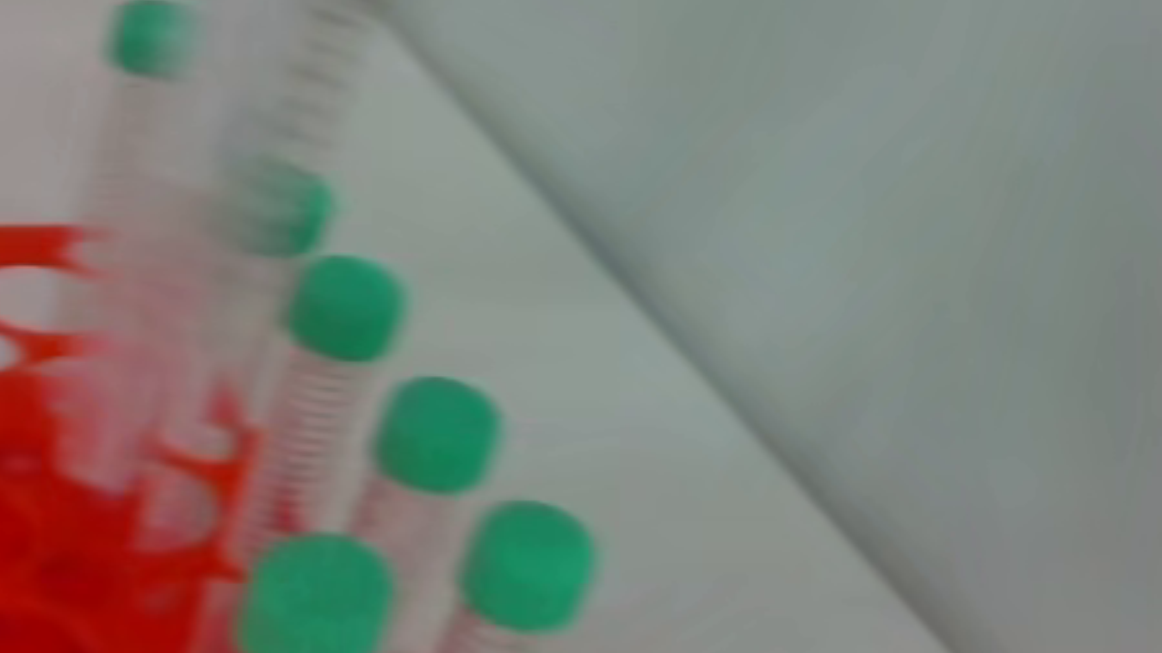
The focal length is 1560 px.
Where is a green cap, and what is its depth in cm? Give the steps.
Pixel: (316, 600)
Edge pixels: (246, 588), (384, 630)
Span in the image = √((384 − 246)² + (630 − 588)²) = 144 px
True span ≈ 2.1 cm
Distance = focal length × true span / span in the image = 1560 × 2.1 / 144 = 22.8 cm
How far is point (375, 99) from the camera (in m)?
0.67
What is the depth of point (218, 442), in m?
0.34
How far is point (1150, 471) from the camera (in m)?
0.46
